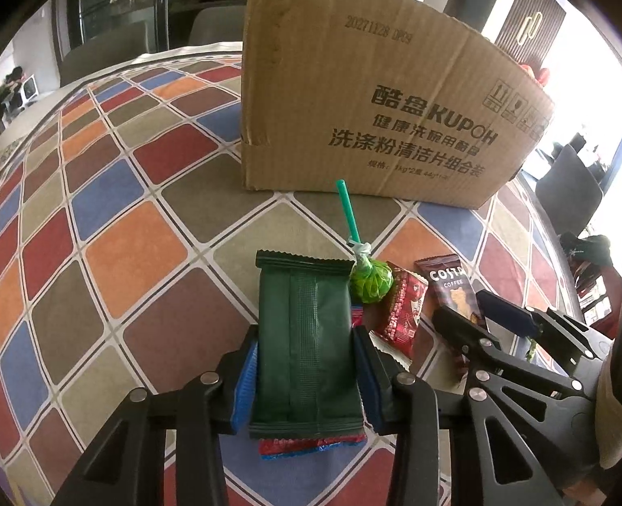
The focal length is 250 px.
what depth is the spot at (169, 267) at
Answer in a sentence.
It's roughly 136 millimeters from the lens.
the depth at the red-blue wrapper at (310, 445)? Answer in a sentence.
It's 92 millimeters away.
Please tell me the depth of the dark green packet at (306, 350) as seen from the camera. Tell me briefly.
Maybe 104 millimeters.
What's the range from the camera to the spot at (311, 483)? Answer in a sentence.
Its depth is about 89 millimeters.
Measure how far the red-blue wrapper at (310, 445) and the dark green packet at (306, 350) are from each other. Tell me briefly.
Around 49 millimeters.
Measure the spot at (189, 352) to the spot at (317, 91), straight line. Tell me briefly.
Somewhere around 152 millimeters.
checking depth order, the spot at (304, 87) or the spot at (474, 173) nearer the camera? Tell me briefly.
The spot at (304, 87).
